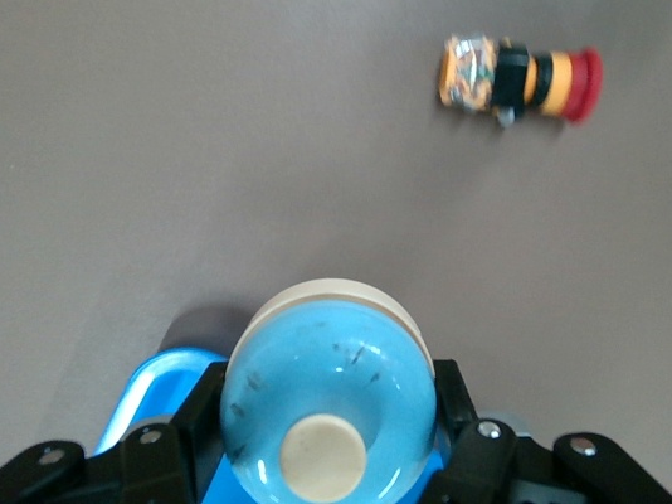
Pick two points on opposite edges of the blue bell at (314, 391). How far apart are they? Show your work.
True size ≈ 5.6 cm
Edge pixels: (223, 391), (436, 391)
Apparent size = 436 - 223 = 213 px
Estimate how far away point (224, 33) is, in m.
0.259
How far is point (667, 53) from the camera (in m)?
0.271
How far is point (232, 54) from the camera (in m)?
0.262
